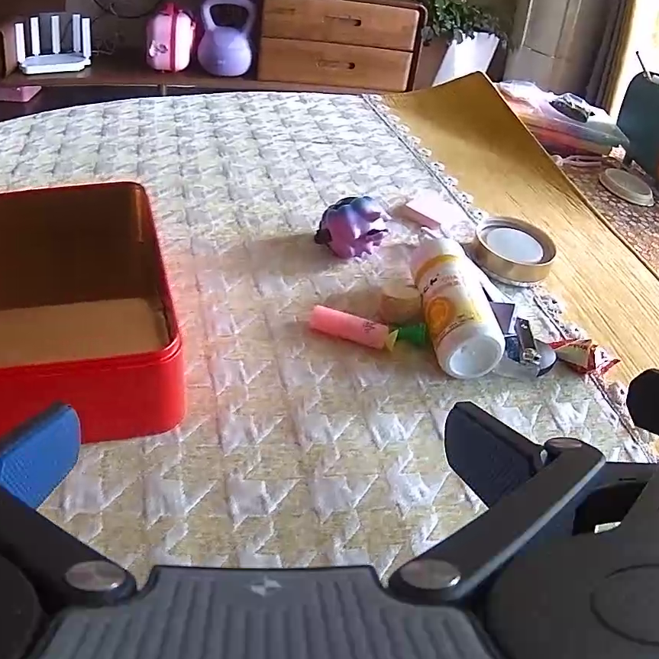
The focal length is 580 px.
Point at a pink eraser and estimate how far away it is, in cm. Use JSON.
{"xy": [428, 208], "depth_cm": 52.3}
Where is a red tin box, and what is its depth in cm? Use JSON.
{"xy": [8, 304], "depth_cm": 38.2}
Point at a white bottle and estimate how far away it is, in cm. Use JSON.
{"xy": [466, 339], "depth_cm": 33.9}
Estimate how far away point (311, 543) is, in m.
0.263
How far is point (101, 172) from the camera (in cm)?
55.3
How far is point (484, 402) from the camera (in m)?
0.347
